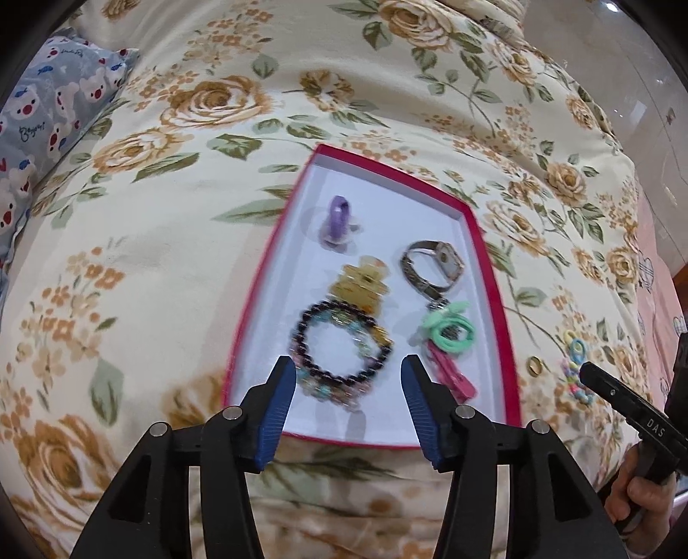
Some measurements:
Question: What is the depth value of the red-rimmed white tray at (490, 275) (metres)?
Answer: 0.250 metres.

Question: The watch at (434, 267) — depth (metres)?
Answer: 0.258 metres.

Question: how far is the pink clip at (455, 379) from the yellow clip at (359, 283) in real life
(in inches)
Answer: 4.0 inches.

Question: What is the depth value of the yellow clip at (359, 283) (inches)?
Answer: 7.3 inches.

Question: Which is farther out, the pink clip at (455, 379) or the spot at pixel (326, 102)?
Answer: The spot at pixel (326, 102).

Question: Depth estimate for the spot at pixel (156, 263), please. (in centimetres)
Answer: 18.4 centimetres.

